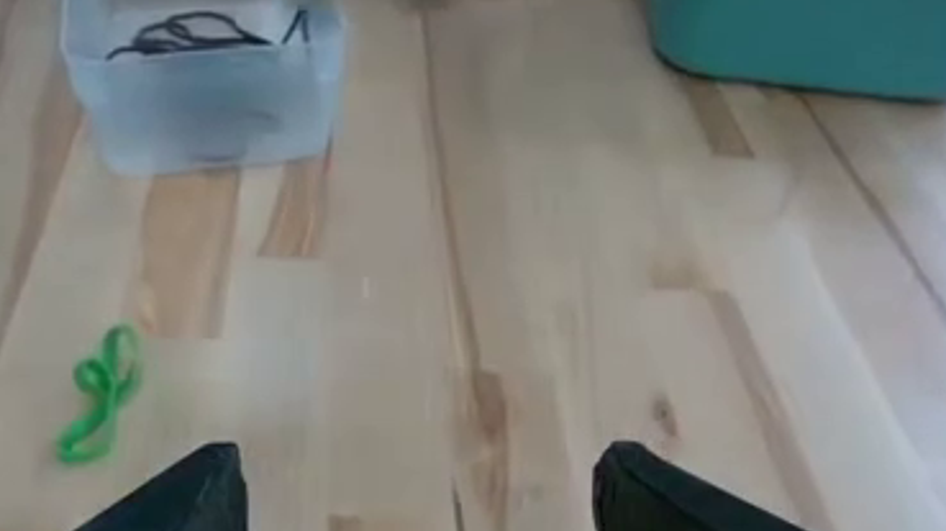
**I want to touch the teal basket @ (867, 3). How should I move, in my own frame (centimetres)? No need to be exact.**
right 25 / up 7 / forward 36

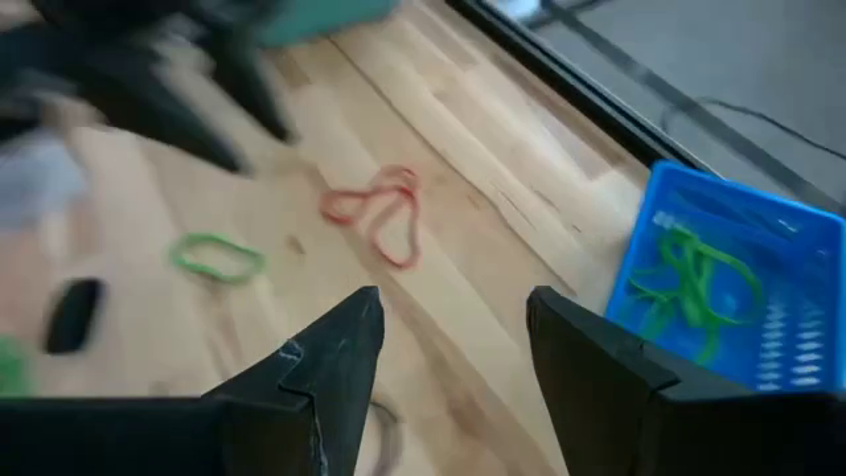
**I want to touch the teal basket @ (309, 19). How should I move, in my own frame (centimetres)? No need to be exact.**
left 13 / up 11 / forward 40

